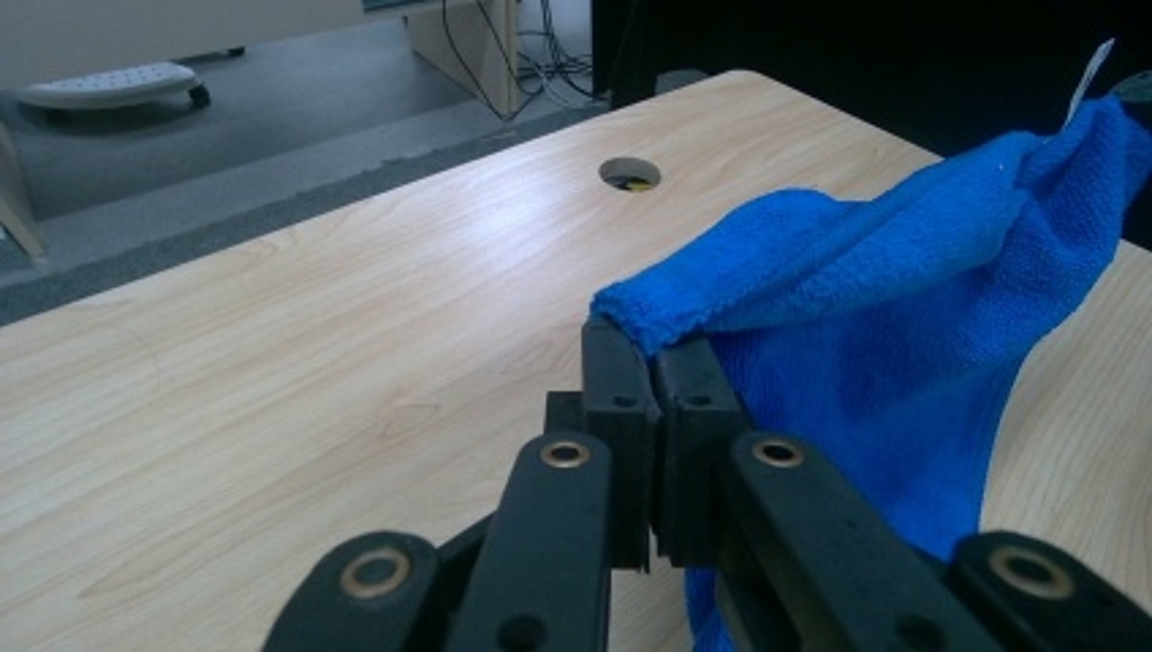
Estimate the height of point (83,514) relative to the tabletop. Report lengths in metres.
0.000
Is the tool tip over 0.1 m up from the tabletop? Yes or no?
yes
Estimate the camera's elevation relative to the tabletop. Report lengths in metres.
0.251
